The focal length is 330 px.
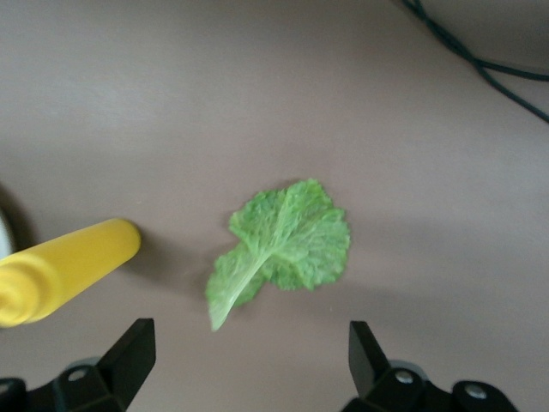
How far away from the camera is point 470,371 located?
37.1 centimetres

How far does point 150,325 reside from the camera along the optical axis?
146 millimetres

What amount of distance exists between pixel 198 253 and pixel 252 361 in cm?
13.8

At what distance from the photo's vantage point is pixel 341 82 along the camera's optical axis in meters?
0.329

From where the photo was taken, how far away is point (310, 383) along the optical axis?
37.6 centimetres

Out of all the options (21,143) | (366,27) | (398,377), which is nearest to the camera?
(398,377)

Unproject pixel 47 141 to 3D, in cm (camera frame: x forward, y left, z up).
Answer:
(34.2, 23.8, 6.9)

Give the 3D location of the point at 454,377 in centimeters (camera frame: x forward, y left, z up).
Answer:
(37.2, -20.1, -19.2)

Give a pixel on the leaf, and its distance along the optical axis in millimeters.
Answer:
[281,247], 331 millimeters

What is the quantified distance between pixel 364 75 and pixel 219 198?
192 millimetres

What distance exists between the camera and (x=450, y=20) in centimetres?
31.9

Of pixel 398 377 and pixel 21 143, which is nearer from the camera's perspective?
pixel 398 377

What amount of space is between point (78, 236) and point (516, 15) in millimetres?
450

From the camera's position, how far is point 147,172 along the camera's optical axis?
345mm

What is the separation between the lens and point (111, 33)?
1.070 feet

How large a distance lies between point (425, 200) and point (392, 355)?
177mm

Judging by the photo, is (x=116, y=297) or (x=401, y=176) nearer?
(x=401, y=176)

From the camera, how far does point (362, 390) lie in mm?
125
